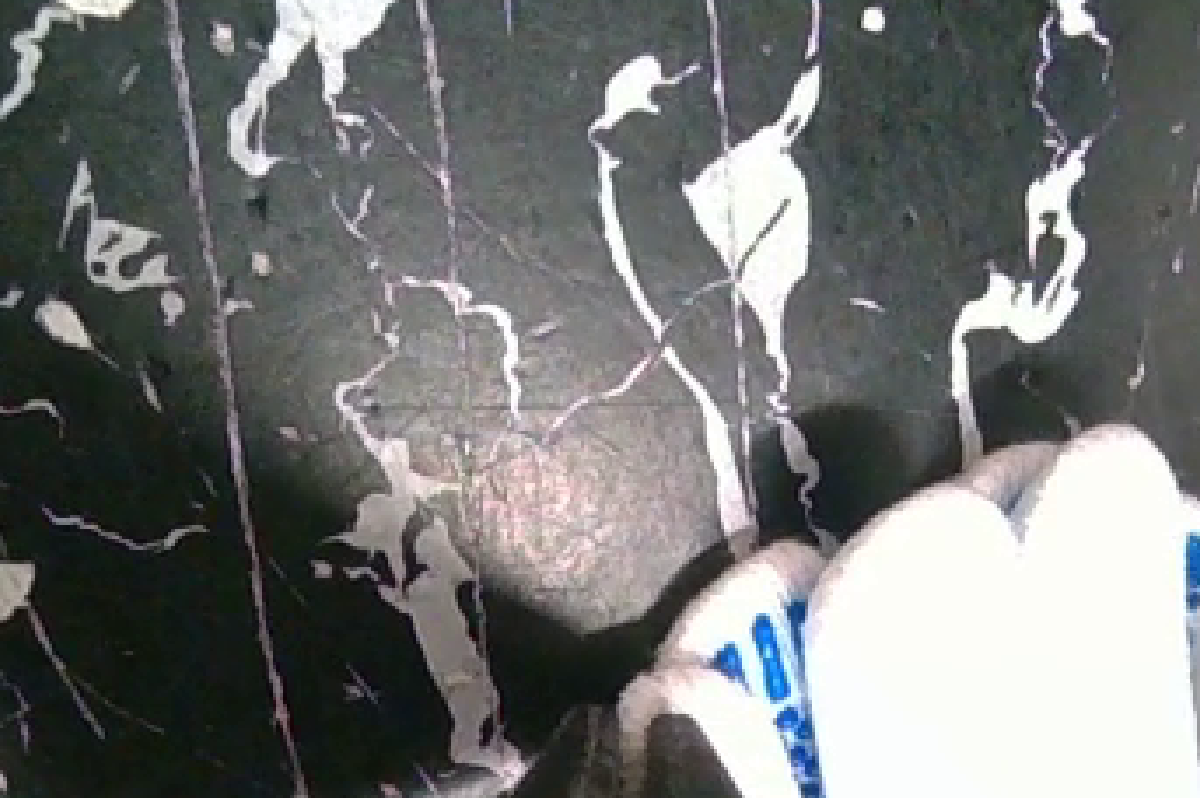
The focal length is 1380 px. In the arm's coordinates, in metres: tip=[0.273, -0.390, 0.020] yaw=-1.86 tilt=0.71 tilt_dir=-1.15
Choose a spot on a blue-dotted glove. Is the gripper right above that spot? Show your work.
Blue-dotted glove: at (998, 733)
Where the gripper would land: (598, 713)
Gap right in the image ≈ 0.044 m
Gap up in the image ≈ -0.009 m
Image right, in the arm's axes = (cos(yaw), sin(yaw)) = (cos(-1.86), sin(-1.86)) = (-0.285, -0.958)
Image up, in the arm's axes = (-sin(yaw), cos(yaw)) = (0.958, -0.285)
Move = gap right × image right + gap up × image up = 0.044 × (-0.285, -0.958) + (-0.009) × (0.958, -0.285) = (-0.021, -0.040) m
New position = tip + move = (0.273, -0.390) + (-0.021, -0.040) = (0.252, -0.430) m
Length of the move = √((-0.021)² + (-0.040)²) = 0.045 m
Lined up (within 0.02 m)? 0.045 ≥ 0.02, so no
